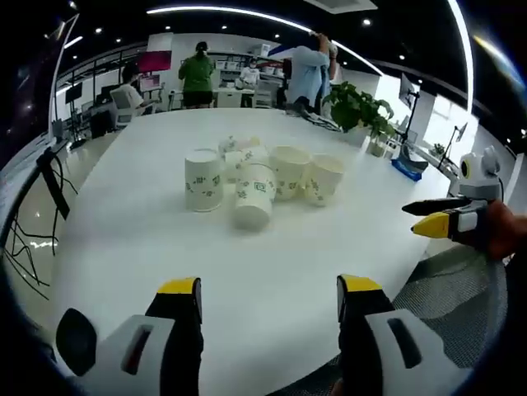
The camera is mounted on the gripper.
**Question:** If the only one of the potted plant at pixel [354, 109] and the white paper cup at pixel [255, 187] left unmoved is the one nearest the lens, is the potted plant left unmoved?
**Answer:** no

**Question:** Suppose the potted plant leans over sideways onto the white paper cup. Which side of the potted plant should be propped, right or left, camera's view?
**Answer:** left

**Question:** Suppose I rotate this shot 90° clockwise to make it portrait. Will the white paper cup sit higher or lower in the frame than the potted plant?
**Answer:** higher

**Question:** Does a band rising from the image's bottom edge touch the potted plant before it touches the white paper cup?
**Answer:** no

**Question:** By the rule that equal-sized things look smaller with distance, which of two equal-sized objects at these positions would seem largest, the white paper cup or the potted plant?
**Answer:** the white paper cup

